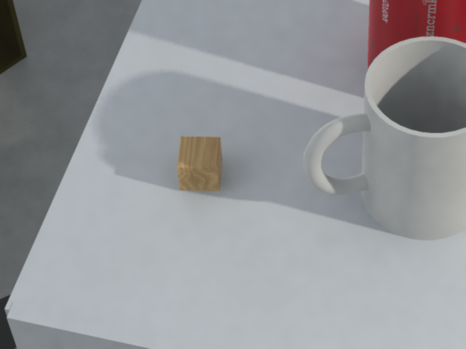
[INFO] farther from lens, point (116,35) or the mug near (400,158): Point (116,35).
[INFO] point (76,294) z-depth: 782 mm.
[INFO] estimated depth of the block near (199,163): 805 mm.
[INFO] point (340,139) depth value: 841 mm.
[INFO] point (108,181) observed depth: 831 mm.
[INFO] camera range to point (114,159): 842 mm.
